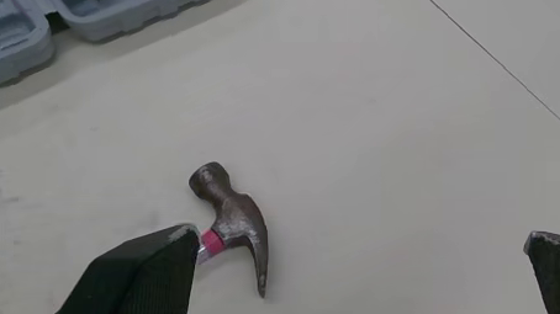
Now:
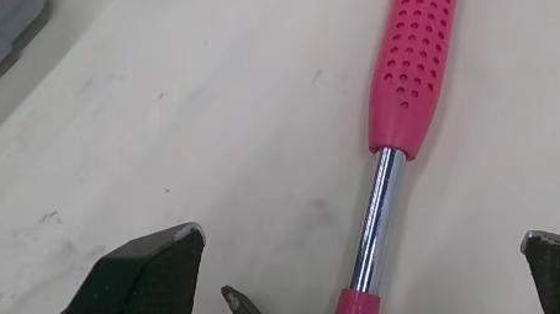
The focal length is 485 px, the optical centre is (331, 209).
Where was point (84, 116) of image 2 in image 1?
[42, 125]
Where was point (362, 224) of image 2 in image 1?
hidden
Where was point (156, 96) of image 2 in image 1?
[88, 128]
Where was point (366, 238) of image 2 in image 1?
hidden
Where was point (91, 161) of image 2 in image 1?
[34, 151]
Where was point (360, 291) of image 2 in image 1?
hidden
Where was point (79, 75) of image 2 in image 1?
[50, 102]
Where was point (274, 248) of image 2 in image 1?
[113, 232]
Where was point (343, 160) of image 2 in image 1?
[176, 198]
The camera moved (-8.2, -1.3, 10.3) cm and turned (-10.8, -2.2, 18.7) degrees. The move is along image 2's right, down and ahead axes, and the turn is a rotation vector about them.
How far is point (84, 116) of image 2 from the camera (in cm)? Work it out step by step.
Same point in image 1: (42, 125)
Lens distortion: small
With the camera's turn undone = (42, 125) rotated by (10.8, 2.2, -18.7) degrees = (31, 129)
Shift in x = 31 - 84 = -53 px
Pixels from centre = 31 - 331 = -300 px
Depth = (focal length * move right - pixels from centre * move ahead) / shift = (485 * (-8.2) - (-300) * 10.3) / (-53) = (-3977 - (-3090)) / (-53) = -887 / (-53) = 16.7 cm
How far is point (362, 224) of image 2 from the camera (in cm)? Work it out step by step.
Same point in image 1: hidden, so can't triangulate
Depth by eye ~ 14.8 cm
